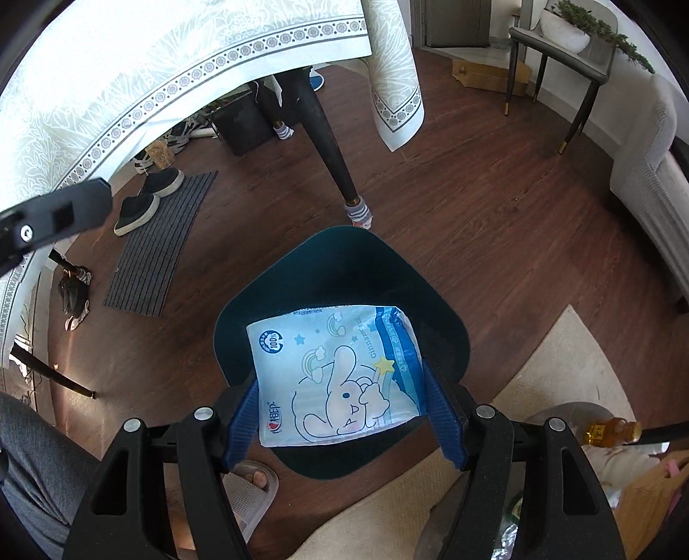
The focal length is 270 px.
camera to the striped mat distance pls
(in centimeters) Reply in plain English.
Answer:
Relative to the camera, the striped mat sits at a depth of 73.9 cm.
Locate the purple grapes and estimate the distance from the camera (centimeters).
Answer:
I'd need a view that shows the purple grapes, and this one doesn't.
Locate a grey slipper and estimate the distance from the camera (centimeters).
Answer:
column 254, row 483, 40.3 cm
Find a dark table leg. Give the pixel, then the depth in centimeters.
Answer:
column 332, row 164, 45.3 cm
Pixel column 233, row 375 or pixel column 410, row 216, which one's closer? Reply in plain English.
Answer:
In the comparison between pixel column 410, row 216 and pixel column 233, row 375, the closer to the camera is pixel column 233, row 375.
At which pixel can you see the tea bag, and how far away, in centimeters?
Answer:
I can't find the tea bag in this picture.
